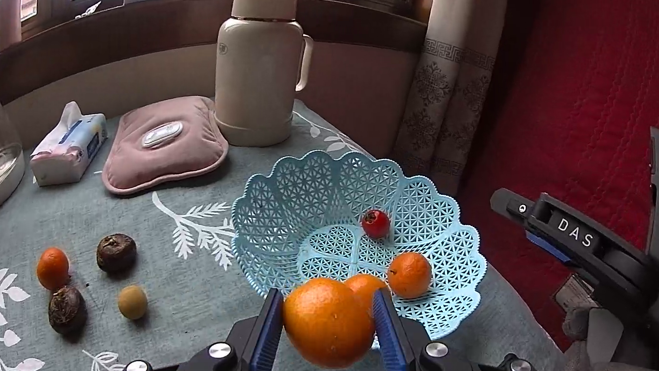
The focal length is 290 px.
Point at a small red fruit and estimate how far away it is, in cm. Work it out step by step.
Location: (376, 223)
Opposite edges: (375, 209), (375, 240)
Span in the image = 240 − 209 = 31 px
Physical span ≈ 3.2 cm
Distance = focal length × physical span ÷ span in the image = 290 × 3.2 ÷ 31 = 29.9 cm
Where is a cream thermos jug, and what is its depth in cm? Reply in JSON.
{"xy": [259, 64], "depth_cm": 32.7}
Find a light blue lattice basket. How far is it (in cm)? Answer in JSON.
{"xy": [285, 195], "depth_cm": 28.0}
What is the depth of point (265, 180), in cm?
26.0
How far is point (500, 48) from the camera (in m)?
0.735
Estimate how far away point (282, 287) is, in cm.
21.9
